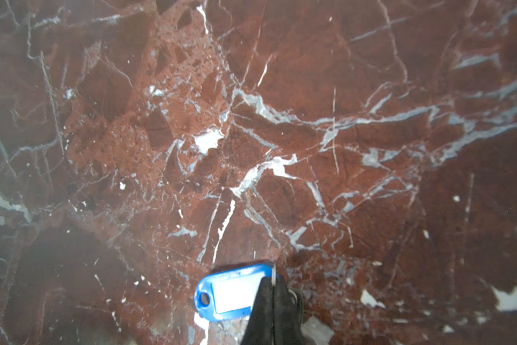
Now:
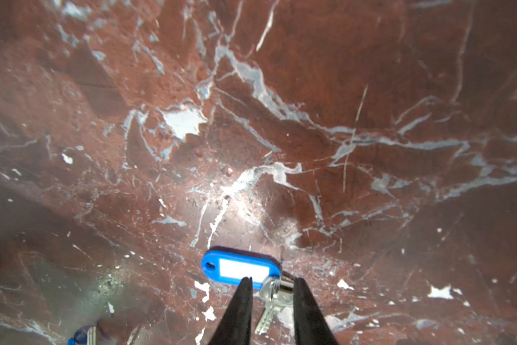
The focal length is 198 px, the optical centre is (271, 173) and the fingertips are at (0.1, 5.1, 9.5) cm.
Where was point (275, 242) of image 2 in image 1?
[280, 243]
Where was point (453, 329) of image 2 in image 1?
out of view
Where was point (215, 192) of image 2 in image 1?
[225, 195]
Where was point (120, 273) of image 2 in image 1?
[123, 309]
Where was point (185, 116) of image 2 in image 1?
[209, 136]
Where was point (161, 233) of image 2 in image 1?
[173, 248]
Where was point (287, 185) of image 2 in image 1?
[285, 176]
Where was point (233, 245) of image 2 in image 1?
[238, 255]
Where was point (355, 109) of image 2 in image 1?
[330, 103]
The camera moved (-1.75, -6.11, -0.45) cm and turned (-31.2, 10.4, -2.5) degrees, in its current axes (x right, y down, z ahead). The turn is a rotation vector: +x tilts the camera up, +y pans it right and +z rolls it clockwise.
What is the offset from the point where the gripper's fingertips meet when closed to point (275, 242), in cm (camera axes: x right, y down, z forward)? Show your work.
Match in image 1: (280, 243)
Lens distortion: small
Corrected for the turn = (280, 243) rotated by (31.2, -10.4, 2.5) degrees = (243, 131)
Parallax in y = 131 - 242 = -111 px
Pixels from centre = 131 - 173 = -42 px
Depth = (focal length × move down - pixels from centre × move ahead) / parallax = (198 × (-6.11) - (-42) × (-0.45)) / (-111) = (-1209.78 - 18.9) / (-111) = -1228.68 / (-111) = 11.1 cm
Right of the camera ≈ 0.2 cm
Down from the camera ≈ 3.6 cm
From the fingertips = (right, down, depth) - fingertips = (0.2, 3.6, 11.1) - (0.1, 5.1, 9.5) = (0.1, -1.5, 1.6) cm
If I closed now, would that point be between the fingertips? no
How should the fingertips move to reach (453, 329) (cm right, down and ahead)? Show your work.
Match in image 1: out of view, so can't triangulate
Estimated depth ≈ 11.3 cm
Right of the camera ≈ 10.5 cm
Down from the camera ≈ 8.3 cm
From the fingertips = (right, down, depth) - fingertips = (10.5, 8.3, 11.3) - (0.1, 5.1, 9.5) = (10.4, 3.2, 1.8) cm
If I closed now, would that point be between the fingertips? no
